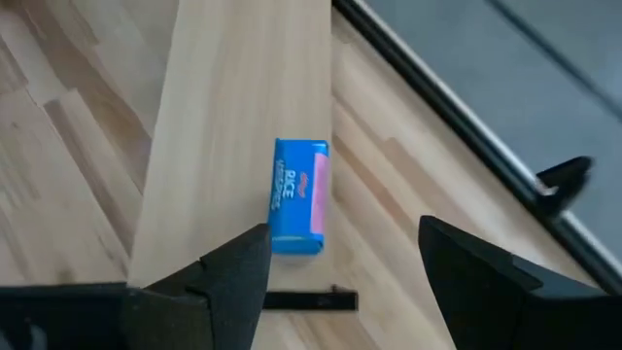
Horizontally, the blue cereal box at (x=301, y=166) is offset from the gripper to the left.
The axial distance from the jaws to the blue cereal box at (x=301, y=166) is 0.10 meters.
